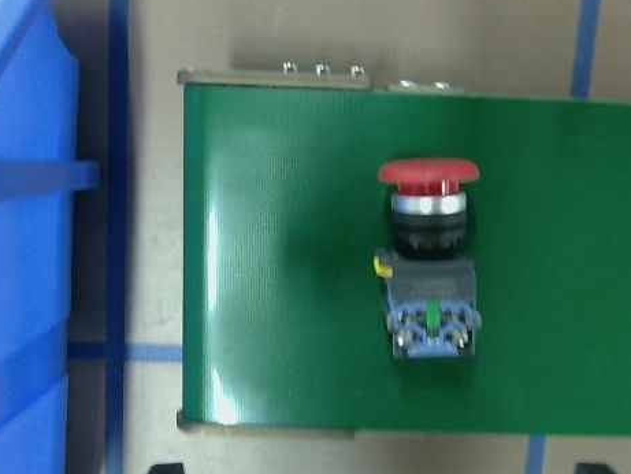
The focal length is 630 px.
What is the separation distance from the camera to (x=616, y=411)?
11.08 inches

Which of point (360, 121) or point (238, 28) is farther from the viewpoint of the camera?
point (238, 28)

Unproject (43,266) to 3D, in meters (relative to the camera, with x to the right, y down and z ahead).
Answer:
(-0.128, 0.014, 0.303)

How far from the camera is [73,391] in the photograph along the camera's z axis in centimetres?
35.8

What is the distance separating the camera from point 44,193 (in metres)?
0.28

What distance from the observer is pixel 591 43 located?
326 millimetres

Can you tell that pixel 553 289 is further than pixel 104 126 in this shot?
No

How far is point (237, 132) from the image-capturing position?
10.53 inches

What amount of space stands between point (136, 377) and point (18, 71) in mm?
175

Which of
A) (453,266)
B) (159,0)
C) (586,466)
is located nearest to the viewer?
(586,466)

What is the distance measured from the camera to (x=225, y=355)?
28.2 cm

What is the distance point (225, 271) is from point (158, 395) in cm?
12.0

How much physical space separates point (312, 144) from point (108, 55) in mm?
134

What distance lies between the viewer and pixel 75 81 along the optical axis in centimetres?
32.5

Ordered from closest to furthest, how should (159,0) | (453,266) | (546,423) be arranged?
(453,266)
(546,423)
(159,0)

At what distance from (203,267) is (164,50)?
0.12 metres

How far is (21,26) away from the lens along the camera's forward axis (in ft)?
0.78

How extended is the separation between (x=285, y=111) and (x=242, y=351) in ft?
0.35

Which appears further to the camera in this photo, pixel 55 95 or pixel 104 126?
pixel 104 126

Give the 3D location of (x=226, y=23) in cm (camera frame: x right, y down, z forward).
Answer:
(-4.5, -10.8, 32.7)

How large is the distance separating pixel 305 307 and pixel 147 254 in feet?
0.37

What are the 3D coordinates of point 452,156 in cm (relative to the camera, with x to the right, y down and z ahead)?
(5.8, -3.4, 26.8)

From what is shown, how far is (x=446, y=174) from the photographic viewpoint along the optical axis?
0.26m
